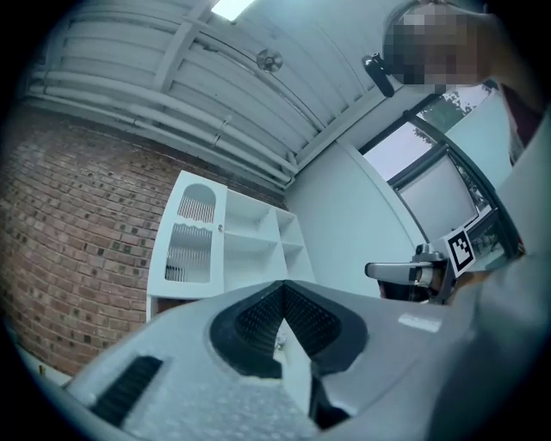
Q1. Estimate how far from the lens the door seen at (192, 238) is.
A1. 25in.

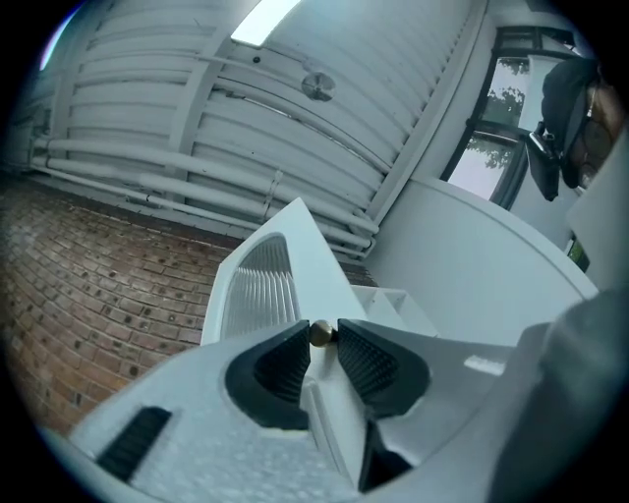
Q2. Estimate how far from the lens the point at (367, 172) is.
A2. 53in.

